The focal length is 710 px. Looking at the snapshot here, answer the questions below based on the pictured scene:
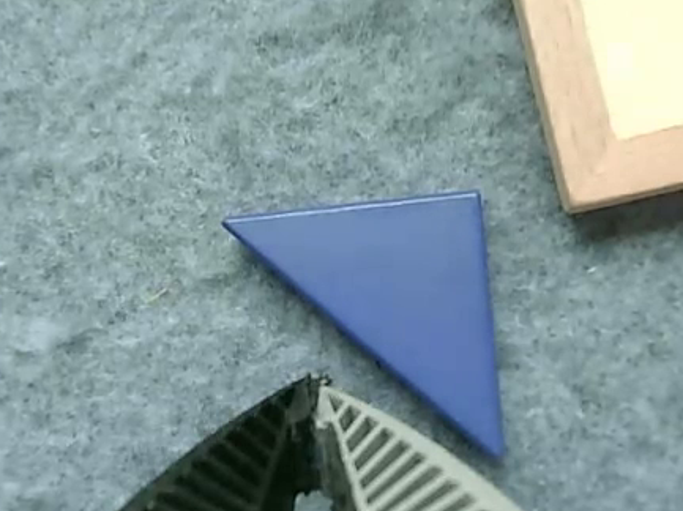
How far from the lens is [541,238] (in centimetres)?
12.8

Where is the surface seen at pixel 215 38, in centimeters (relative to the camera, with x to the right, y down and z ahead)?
(-2.5, -4.3, 14.4)

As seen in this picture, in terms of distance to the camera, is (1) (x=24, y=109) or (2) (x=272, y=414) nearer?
(2) (x=272, y=414)

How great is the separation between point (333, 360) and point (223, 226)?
32mm

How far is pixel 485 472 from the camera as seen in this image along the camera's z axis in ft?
0.405

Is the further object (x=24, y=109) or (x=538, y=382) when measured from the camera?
(x=24, y=109)

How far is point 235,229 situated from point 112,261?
0.100 feet

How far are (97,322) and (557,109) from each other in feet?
0.311

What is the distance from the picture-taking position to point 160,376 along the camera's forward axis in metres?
0.138

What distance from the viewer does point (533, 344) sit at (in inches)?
4.94

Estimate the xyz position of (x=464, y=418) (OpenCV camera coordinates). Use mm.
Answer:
(21, 27, 117)

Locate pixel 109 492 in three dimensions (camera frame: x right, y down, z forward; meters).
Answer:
(-0.045, 0.046, 0.137)

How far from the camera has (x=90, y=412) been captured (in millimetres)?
140

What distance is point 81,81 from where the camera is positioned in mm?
148

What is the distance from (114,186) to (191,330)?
3.3 centimetres

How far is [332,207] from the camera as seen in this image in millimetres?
126

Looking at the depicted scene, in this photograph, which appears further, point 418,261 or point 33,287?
point 33,287

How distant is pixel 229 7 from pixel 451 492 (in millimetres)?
102

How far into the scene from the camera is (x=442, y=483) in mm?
94

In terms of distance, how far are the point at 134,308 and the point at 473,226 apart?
68mm

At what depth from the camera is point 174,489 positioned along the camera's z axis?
0.096 m
